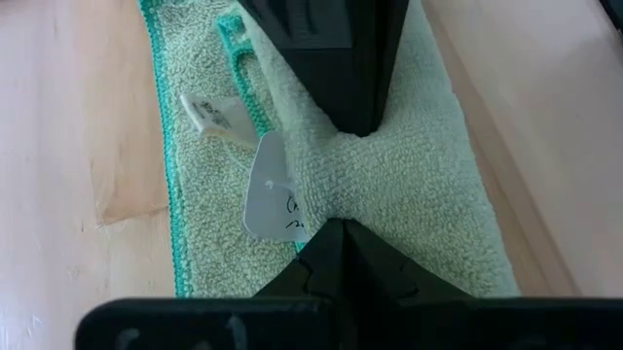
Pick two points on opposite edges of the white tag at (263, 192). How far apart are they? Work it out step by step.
Actual size ~ 1.6 cm
Edges: (246, 198), (291, 185)
Apparent size = sqrt((291 - 246)**2 + (198 - 185)**2) = 47 px
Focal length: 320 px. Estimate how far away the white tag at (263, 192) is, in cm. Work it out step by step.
Distance = focal length * actual size / apparent size = 320 * 1.6 / 47 = 10.9 cm
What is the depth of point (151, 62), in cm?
12.9
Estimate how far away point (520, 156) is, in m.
0.113
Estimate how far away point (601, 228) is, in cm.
10.7
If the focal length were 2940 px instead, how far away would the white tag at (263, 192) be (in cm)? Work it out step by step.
Distance = focal length * actual size / apparent size = 2940 * 1.6 / 47 = 100.1 cm
